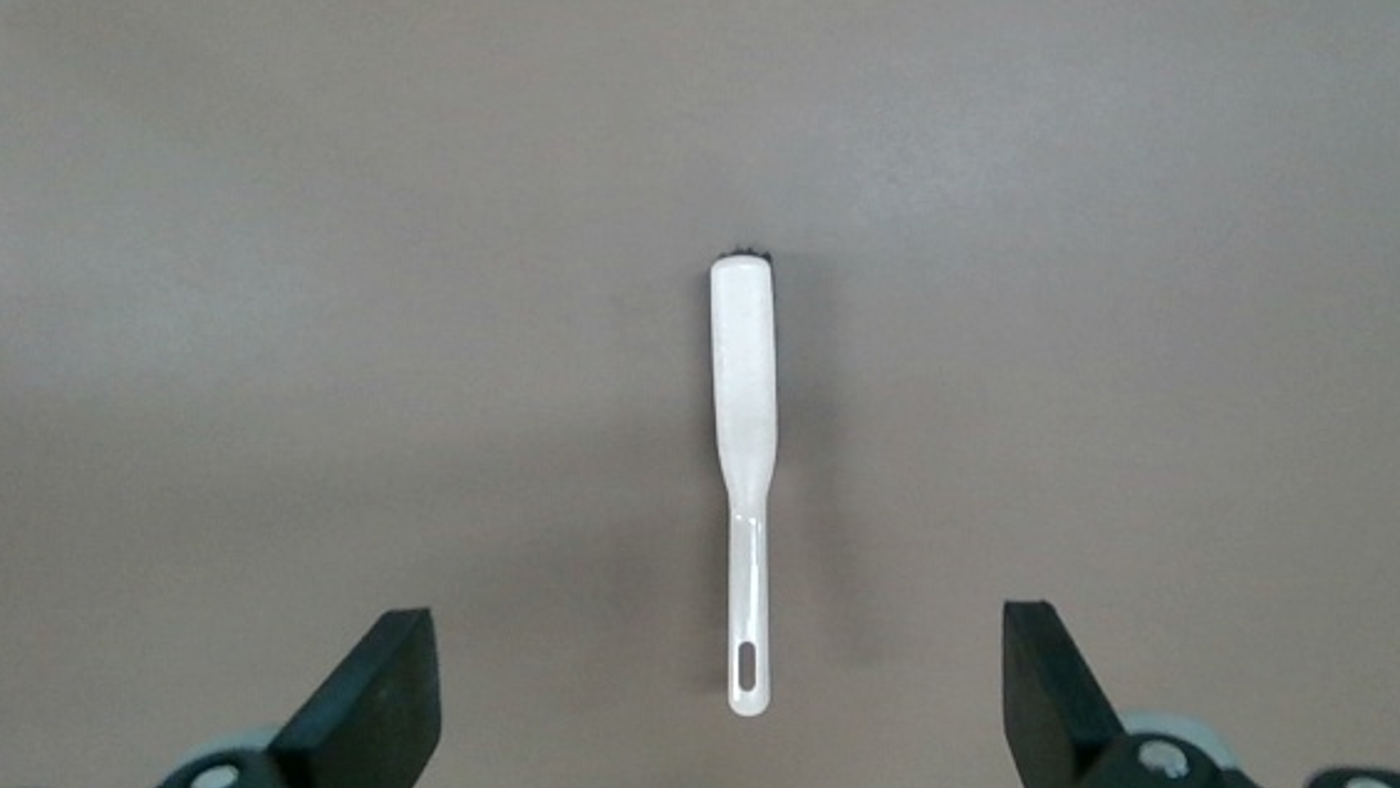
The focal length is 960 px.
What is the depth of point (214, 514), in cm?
65.8
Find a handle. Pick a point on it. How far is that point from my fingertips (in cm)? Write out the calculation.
Where the fingertips would meet: at (721, 620), depth: about 16.4 cm
Handle: at (747, 526), depth: about 57.5 cm
Ahead = object depth - fingertip depth = 57.5 - 16.4 = 41.1 cm
Right of the fingertips: about -1.2 cm
Down from the fingertips: about 9.3 cm
Distance = sqrt(ahead^2 + right^2 + down^2) = sqrt(41.1^2 + (-1.2)^2 + 9.3^2) = 42.2 cm
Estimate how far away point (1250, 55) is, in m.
0.624
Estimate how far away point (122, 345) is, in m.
0.660
